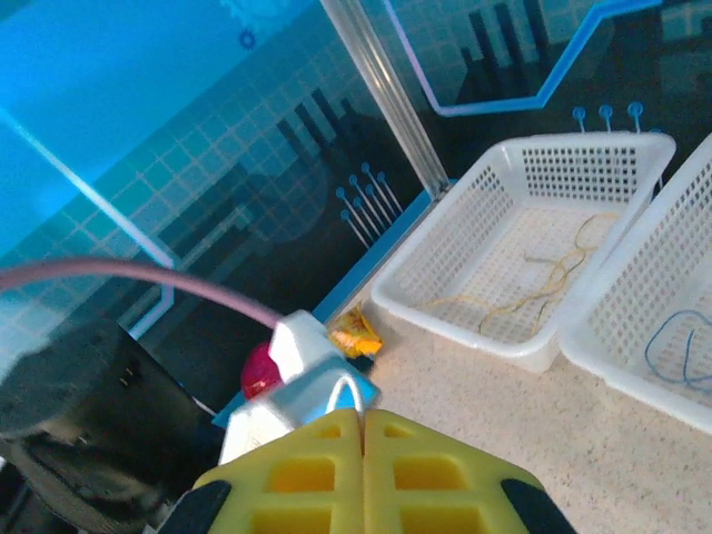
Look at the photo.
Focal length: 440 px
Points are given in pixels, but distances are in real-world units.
Q: distance the point at (530, 363) and the point at (443, 290)
A: Looks like 0.209 meters.
Q: Estimate the distance that separates the point at (375, 148) and the point at (632, 216).
A: Looks like 0.496 meters.
Q: I need the actual distance from the point at (642, 221) to the point at (407, 356), not the on-screen one.
A: About 0.335 meters apart.
Q: Say the depth of the point at (407, 356).
A: Looks like 0.626 meters.
Q: What is the distance between the camera and the point at (517, 374)?
A: About 0.514 meters.
Q: The point at (443, 290) nearer to the lens than the point at (375, 148)?
A: Yes.
Q: What depth does the camera see the point at (642, 221) at?
A: The point at (642, 221) sits about 0.441 meters away.
Q: is the camera less than 0.74 meters away from the point at (530, 363)
A: Yes.
